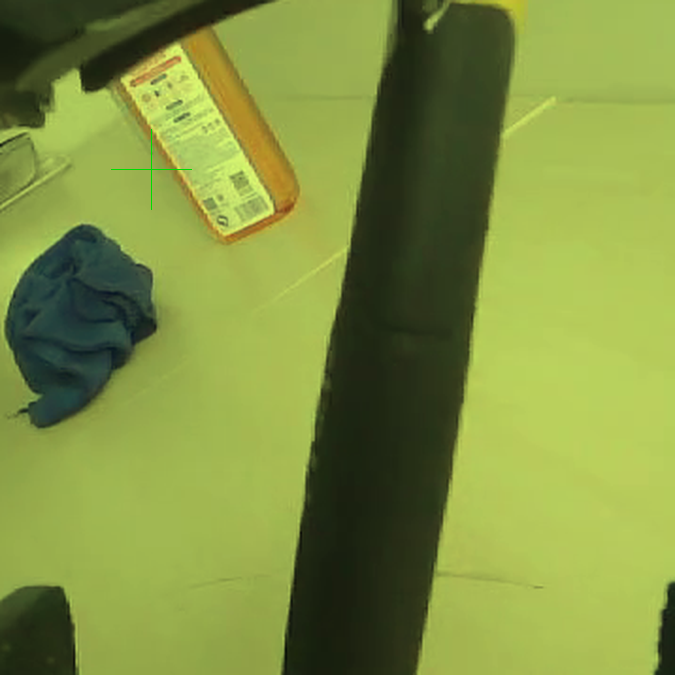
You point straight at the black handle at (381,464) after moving 0 in to the right and 1 in up.
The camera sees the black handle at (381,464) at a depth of 4 in.
